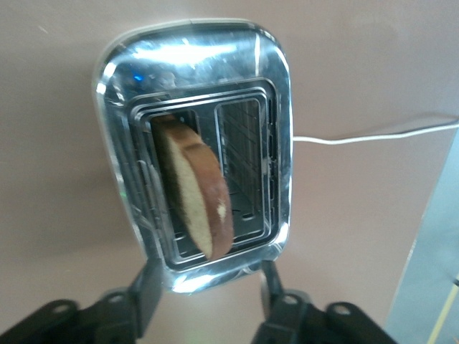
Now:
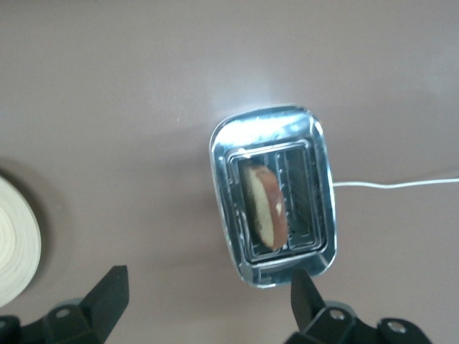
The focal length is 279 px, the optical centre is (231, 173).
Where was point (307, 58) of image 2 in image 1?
out of view
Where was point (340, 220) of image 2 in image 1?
hidden
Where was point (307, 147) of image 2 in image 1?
[265, 100]
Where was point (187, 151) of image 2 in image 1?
[68, 87]
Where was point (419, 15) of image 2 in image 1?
out of view
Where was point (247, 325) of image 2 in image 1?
[168, 300]
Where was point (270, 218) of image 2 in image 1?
[208, 221]
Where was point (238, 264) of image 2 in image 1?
[155, 272]
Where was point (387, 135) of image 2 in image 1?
[342, 81]
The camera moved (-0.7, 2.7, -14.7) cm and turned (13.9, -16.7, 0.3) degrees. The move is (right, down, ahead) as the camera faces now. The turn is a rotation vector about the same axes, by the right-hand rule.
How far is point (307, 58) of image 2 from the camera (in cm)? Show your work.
In image 1: out of view, so can't triangulate
Depth: about 51.7 cm
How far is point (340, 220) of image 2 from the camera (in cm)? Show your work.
In image 1: hidden, so can't triangulate
Depth: about 57.8 cm
